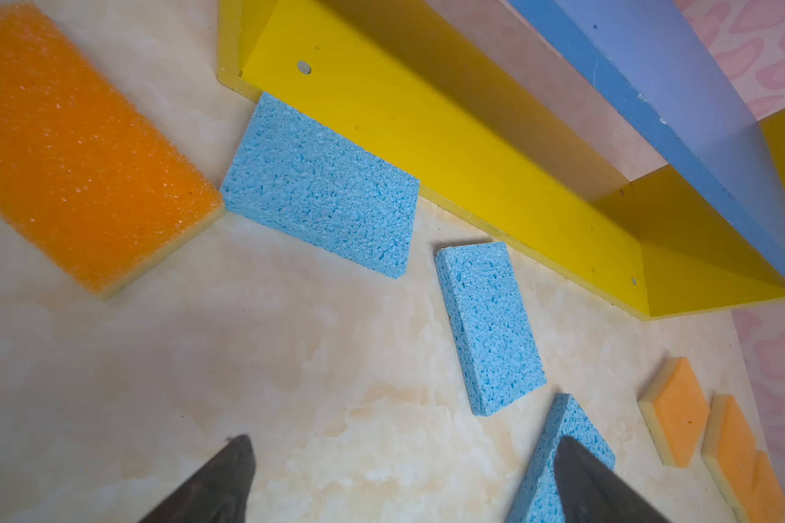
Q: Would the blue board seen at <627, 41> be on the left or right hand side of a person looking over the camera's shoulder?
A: right
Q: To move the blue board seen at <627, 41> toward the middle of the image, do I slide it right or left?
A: left
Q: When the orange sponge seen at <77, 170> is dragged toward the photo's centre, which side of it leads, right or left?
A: right
